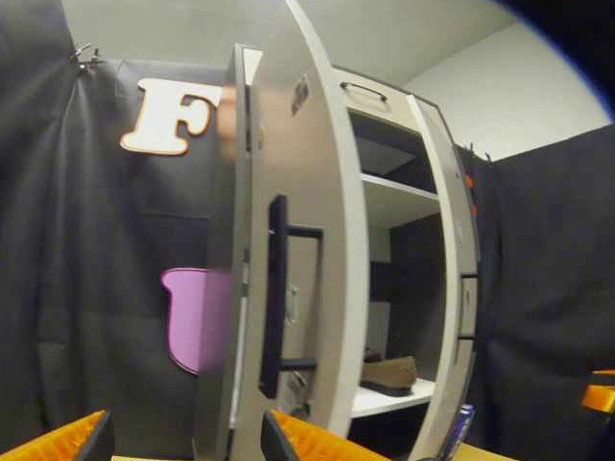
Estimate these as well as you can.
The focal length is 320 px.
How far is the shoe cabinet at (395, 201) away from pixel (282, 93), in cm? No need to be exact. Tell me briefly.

approx 41 centimeters

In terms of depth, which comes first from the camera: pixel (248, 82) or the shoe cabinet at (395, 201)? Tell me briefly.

It looks like pixel (248, 82) is nearer.

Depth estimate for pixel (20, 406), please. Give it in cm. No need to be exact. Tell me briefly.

It's about 30 centimeters away.

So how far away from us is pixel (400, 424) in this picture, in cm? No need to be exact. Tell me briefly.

Roughly 59 centimeters from the viewpoint.

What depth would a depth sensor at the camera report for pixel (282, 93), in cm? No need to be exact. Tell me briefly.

Its depth is about 32 centimeters.

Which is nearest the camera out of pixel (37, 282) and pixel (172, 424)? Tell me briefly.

I'd say pixel (37, 282).

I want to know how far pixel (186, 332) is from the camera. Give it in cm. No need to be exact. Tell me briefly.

Close to 64 centimeters.

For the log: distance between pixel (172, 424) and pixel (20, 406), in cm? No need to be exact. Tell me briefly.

~39 centimeters

